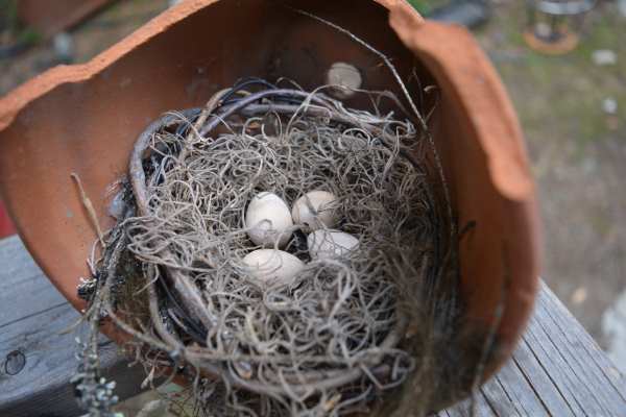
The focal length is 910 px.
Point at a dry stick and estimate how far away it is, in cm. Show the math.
Pixel: (406, 96)
Edge pixels: (289, 6), (454, 234)
Size in the image = √((454 − 289)² + (234 − 6)²) = 281 px
Real size ≈ 12.4 cm
Depth = focal length × real size / size in the image = 910 × 12.4 / 281 = 40.2 cm
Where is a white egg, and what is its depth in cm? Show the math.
Pixel: (272, 266)
Edge pixels: (243, 262), (301, 270)
Size in the image = √((301 − 243)² + (270 − 262)²) = 59 px
Real size ≈ 2.5 cm
Depth = focal length × real size / size in the image = 910 × 2.5 / 59 = 38.6 cm
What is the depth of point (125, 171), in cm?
40.9
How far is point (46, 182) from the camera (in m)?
0.373
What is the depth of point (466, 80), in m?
0.306
